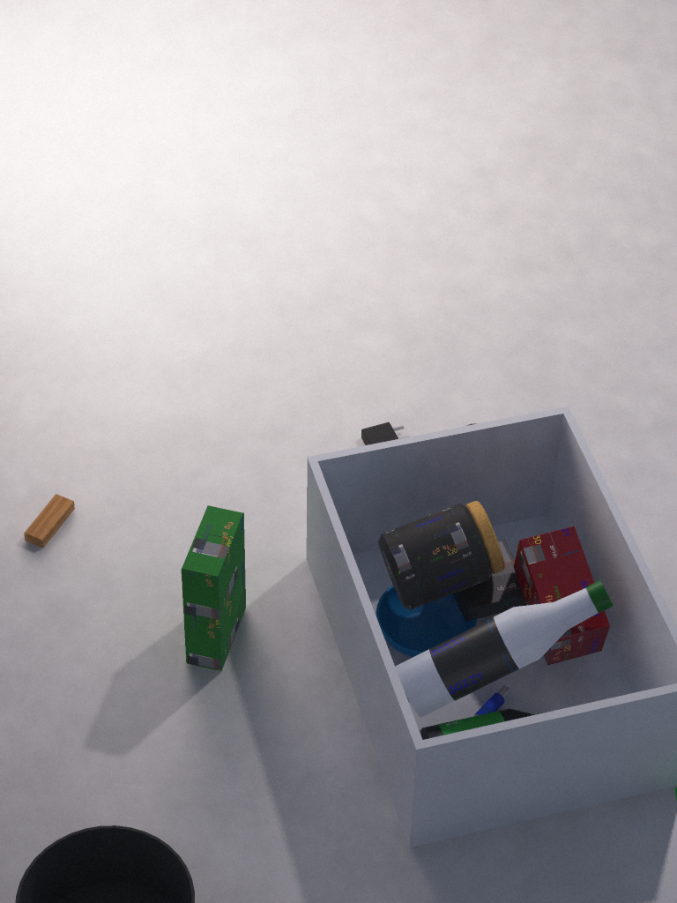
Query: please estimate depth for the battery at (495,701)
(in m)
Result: It's roughly 2.36 meters from the lens.
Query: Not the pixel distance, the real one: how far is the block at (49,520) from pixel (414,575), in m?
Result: About 0.46 meters apart.
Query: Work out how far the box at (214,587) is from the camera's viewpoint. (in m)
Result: About 2.30 meters.
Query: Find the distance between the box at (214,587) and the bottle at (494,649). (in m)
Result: The distance is about 0.30 meters.
